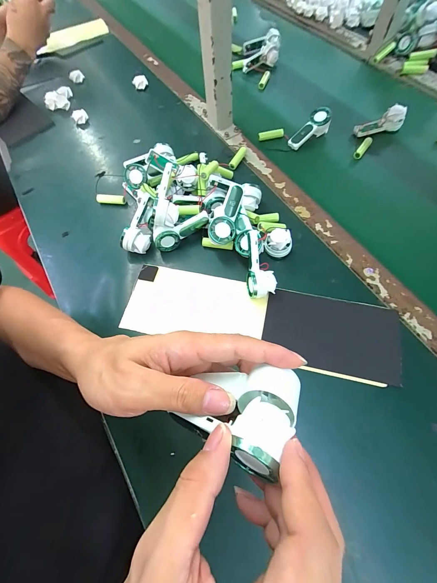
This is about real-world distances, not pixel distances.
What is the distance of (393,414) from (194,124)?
660 millimetres

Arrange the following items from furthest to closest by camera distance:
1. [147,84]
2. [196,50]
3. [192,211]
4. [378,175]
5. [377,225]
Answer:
[196,50] > [147,84] > [377,225] > [378,175] > [192,211]

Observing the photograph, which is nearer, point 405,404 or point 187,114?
point 405,404

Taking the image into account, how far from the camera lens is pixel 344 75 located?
680mm

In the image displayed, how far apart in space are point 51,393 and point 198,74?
1022 millimetres

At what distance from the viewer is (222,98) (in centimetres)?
53.2

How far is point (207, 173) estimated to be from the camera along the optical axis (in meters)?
0.435

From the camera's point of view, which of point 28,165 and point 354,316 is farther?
point 28,165

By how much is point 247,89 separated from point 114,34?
21.33 inches

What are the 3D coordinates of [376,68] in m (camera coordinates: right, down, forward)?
(0.383, -0.541, 0.645)

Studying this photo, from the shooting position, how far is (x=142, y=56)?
2.599ft

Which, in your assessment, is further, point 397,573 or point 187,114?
point 187,114

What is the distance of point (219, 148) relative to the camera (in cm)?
55.5

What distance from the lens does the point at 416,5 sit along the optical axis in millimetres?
613

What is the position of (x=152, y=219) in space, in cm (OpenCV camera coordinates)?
(-10.6, -11.6, 42.8)

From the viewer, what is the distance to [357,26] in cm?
70.5

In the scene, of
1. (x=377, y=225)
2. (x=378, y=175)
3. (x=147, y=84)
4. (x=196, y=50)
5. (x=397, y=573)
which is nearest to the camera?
(x=397, y=573)

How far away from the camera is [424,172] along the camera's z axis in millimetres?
518

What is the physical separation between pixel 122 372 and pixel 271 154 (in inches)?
21.70

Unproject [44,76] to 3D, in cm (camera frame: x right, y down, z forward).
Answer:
(-49.6, -61.3, 75.7)

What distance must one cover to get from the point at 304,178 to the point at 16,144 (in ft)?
2.205

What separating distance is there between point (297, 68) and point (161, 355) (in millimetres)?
852

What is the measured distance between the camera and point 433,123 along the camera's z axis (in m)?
0.555
